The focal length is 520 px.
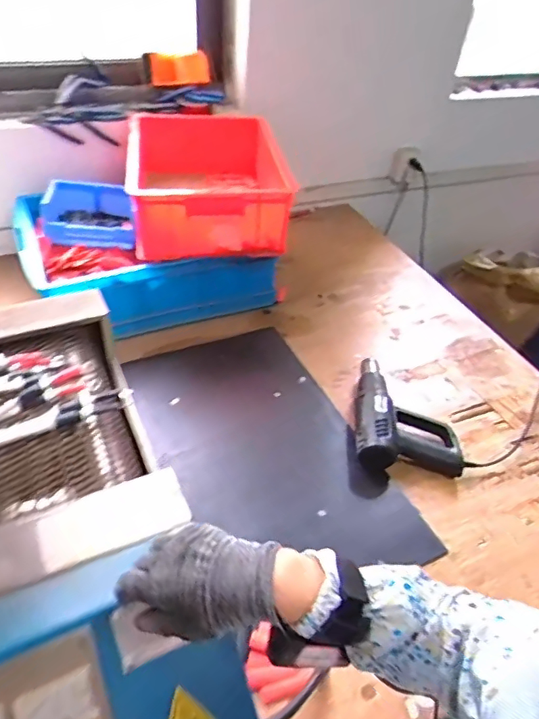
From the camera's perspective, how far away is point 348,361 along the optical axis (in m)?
1.108

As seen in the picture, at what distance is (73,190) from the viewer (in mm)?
1129

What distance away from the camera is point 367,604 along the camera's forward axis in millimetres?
394

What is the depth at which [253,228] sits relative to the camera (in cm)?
100.8

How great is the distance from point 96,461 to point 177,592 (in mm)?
277

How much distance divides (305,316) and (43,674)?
903mm

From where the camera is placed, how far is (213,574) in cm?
39.8

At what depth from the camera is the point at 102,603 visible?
1.522 feet

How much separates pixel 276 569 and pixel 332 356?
0.761 m

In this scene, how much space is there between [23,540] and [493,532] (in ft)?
2.289

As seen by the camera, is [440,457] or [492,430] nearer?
[440,457]

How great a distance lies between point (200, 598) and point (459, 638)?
0.638ft

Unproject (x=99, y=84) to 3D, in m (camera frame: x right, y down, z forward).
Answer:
(-0.404, -0.653, 1.242)

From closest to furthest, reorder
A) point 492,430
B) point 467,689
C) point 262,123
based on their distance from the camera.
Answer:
point 467,689
point 492,430
point 262,123

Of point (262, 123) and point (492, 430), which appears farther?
point (262, 123)

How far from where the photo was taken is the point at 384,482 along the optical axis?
872mm

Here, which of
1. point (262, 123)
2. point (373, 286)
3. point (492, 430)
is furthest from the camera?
point (373, 286)

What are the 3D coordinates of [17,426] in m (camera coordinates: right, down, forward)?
(-0.312, 0.083, 0.647)

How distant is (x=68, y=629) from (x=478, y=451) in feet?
2.646

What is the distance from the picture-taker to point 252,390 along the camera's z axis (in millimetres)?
1030

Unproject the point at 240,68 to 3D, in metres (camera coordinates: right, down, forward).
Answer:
(-0.069, -0.687, 1.236)

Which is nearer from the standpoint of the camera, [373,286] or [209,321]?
[209,321]

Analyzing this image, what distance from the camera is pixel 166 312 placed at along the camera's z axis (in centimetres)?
109.3
